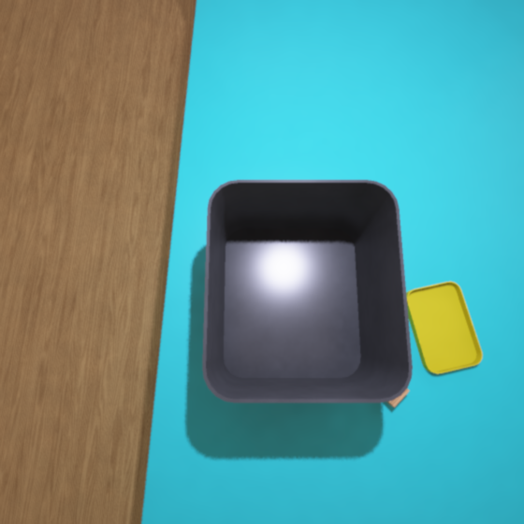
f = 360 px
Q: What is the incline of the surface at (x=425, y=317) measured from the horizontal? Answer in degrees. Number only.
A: 0
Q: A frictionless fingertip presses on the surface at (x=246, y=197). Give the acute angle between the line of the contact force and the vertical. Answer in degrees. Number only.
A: 90
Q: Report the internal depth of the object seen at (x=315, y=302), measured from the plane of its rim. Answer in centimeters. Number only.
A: 20
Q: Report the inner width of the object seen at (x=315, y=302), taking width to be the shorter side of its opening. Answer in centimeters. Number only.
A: 23
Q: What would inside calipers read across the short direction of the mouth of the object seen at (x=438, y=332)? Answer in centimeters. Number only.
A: 9
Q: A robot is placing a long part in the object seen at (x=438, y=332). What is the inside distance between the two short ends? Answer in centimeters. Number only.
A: 14
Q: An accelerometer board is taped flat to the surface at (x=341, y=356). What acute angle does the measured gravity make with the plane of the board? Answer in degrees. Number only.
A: 90
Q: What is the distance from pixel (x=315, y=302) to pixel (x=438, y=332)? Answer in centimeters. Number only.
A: 22
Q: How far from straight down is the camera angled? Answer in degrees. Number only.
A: 12
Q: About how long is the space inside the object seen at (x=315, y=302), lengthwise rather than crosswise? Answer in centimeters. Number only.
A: 26
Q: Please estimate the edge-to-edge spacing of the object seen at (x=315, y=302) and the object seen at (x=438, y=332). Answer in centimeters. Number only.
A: 8
